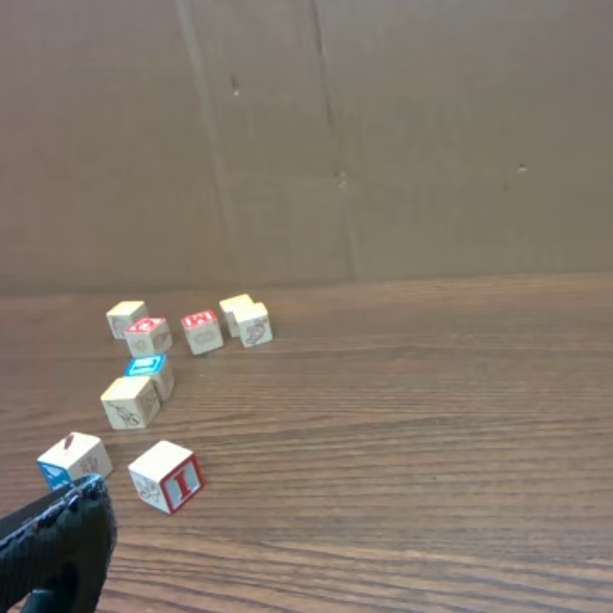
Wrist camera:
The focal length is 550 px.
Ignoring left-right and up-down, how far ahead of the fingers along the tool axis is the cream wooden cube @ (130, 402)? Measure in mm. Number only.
285
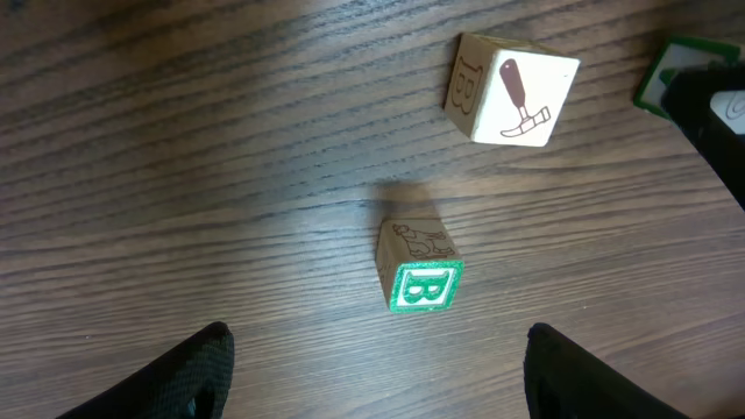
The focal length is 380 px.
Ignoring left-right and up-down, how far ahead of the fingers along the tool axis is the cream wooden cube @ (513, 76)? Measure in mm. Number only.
53
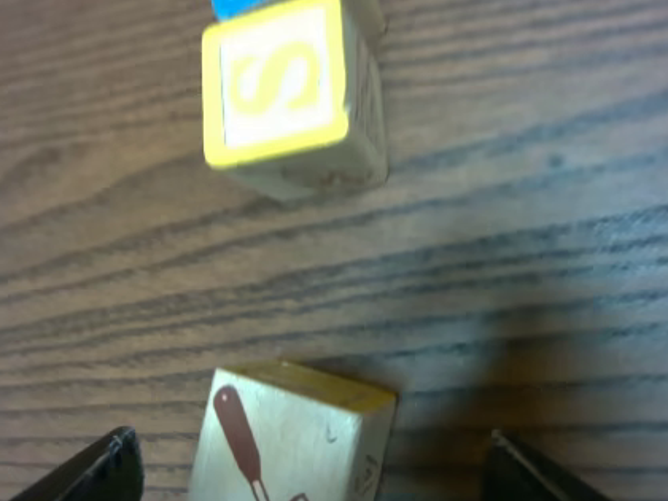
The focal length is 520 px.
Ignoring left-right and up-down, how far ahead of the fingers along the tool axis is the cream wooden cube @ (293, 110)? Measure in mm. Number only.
25
